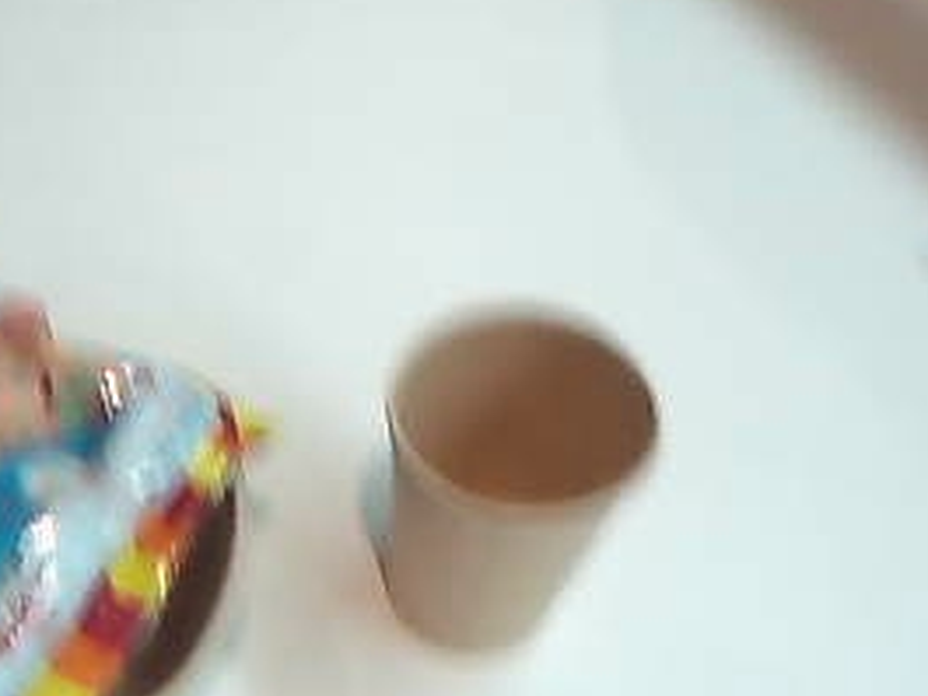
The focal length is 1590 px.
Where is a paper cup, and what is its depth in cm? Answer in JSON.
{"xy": [523, 421], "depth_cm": 46.4}
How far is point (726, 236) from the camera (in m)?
0.621
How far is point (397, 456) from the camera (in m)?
0.423
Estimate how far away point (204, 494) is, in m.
0.393
